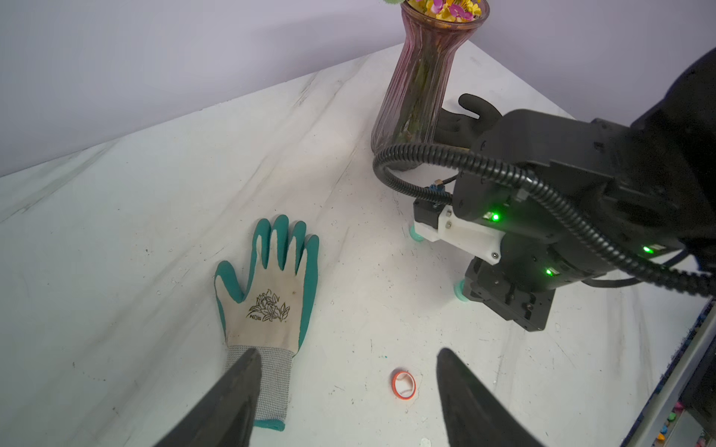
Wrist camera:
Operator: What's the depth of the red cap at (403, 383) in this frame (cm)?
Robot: 28.2
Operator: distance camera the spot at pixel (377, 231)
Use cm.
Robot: 37.6
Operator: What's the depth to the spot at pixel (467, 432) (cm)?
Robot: 7.8
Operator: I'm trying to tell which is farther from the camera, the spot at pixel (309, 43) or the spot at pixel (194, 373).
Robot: spot at pixel (309, 43)
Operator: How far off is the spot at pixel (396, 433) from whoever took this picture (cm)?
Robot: 26.6
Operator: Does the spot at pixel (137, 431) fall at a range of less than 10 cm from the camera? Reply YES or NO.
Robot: NO
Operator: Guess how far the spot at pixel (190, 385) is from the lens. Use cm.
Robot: 27.1
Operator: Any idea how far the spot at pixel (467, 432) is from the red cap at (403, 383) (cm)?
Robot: 23.2
